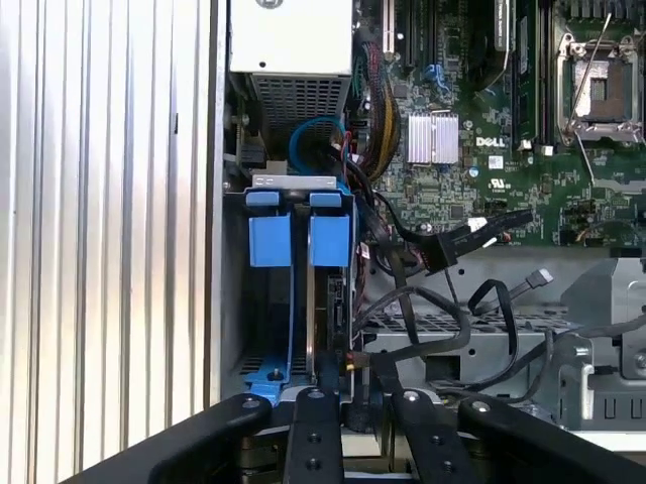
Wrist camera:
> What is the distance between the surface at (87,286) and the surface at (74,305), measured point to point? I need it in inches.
The distance is about 0.8 inches.
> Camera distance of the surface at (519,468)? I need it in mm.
92 millimeters.
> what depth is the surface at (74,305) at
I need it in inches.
Maybe 14.0 inches.
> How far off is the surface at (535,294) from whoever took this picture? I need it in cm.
Somewhere near 36.4 centimeters.
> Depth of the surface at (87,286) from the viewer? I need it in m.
0.356 meters.
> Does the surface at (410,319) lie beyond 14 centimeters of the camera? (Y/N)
Y
